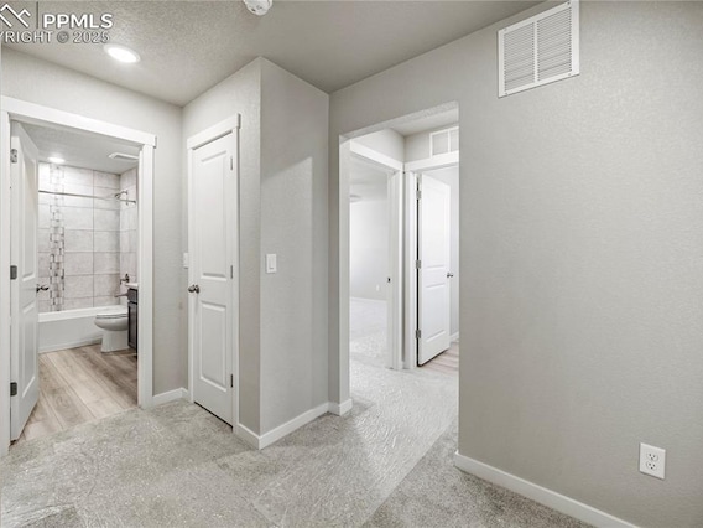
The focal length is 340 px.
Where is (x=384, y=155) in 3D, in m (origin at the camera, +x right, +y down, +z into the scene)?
(0.32, -1.07, 3.37)

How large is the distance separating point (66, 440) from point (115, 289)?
363cm

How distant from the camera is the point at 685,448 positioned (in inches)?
54.7

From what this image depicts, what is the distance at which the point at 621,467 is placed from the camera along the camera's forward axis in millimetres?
1515

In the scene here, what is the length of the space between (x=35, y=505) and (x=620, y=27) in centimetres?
353

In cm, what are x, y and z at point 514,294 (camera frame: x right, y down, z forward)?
(86, 16, 180)

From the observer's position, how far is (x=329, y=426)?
8.13 feet

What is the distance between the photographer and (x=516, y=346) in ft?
5.90

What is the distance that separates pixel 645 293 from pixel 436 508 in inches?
54.6

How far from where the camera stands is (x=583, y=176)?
1600mm

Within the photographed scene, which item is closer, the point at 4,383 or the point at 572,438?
the point at 572,438

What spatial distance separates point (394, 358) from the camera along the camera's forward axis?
3.67 metres

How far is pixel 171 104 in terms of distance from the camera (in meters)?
2.89

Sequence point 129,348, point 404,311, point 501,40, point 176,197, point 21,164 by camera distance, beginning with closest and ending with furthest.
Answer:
point 501,40 → point 21,164 → point 176,197 → point 404,311 → point 129,348

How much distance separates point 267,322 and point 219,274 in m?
0.64

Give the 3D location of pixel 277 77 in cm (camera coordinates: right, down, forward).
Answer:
(-50, -125, 230)

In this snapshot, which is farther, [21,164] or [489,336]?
[21,164]

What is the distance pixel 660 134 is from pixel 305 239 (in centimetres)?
200

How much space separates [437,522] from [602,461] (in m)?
0.81

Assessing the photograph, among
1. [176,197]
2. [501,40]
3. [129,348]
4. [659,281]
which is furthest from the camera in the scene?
[129,348]

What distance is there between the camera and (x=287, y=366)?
2.40 metres

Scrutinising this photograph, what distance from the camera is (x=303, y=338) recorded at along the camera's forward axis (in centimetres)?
252

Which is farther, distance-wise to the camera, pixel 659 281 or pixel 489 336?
pixel 489 336
